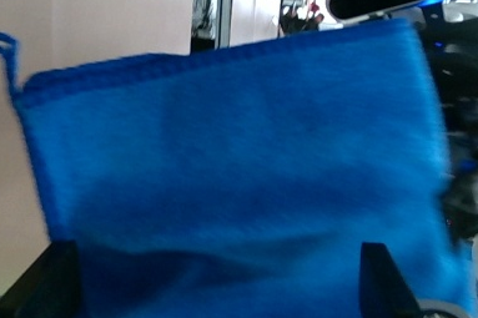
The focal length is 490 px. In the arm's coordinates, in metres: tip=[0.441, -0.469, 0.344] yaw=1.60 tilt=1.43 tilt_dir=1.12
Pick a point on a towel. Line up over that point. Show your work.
Towel: pixel (246, 160)
Spot straight below the gripper: (219, 271)
Offset right in the picture ≈ 0.021 m
Offset up in the picture ≈ 0.032 m
Picture right, in the arm's axes = (cos(yaw), sin(yaw)) = (cos(1.60), sin(1.60)) = (-0.029, 1.000)
Picture up, in the arm's axes = (-sin(yaw), cos(yaw)) = (-1.000, -0.029)
Move = offset right × picture right + offset up × picture up = 0.021 × (-0.029, 1.000) + 0.032 × (-1.000, -0.029) = (-0.033, 0.020) m
New position = tip + move = (0.441, -0.469) + (-0.033, 0.020) = (0.408, -0.449) m
Distance to move = √((-0.033)² + 0.020²) = 0.039 m
Already lined up (within 0.02 m)? 0.039 ≥ 0.02, so no
